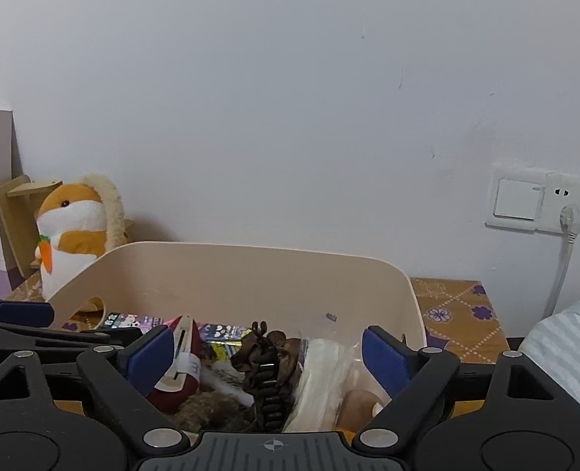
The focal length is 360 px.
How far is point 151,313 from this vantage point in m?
0.392

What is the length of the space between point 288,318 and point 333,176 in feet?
0.675

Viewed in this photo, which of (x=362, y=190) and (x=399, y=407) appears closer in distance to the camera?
(x=399, y=407)

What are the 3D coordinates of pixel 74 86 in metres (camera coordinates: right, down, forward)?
(-0.339, -0.241, 0.474)

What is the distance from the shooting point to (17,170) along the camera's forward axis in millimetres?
557

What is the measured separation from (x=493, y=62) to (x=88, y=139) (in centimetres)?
60.1

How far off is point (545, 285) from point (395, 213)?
29.3cm

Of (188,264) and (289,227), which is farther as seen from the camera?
(289,227)

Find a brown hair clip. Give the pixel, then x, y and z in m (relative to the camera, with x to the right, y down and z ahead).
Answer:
(266, 359), at (-0.016, 0.084, 0.240)

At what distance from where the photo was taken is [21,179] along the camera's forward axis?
53.3cm

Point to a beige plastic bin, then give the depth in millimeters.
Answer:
(256, 275), 357 millimeters

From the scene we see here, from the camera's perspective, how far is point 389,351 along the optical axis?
114 mm

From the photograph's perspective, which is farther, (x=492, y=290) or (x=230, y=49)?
(x=492, y=290)

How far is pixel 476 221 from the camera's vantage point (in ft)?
1.535

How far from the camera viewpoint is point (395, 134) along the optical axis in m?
0.442

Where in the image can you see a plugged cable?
[569, 220]

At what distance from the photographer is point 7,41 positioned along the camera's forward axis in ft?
1.467

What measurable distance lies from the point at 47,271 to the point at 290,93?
0.383 metres

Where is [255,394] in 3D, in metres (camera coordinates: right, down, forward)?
(-0.022, 0.108, 0.232)

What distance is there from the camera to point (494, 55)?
37.1 cm
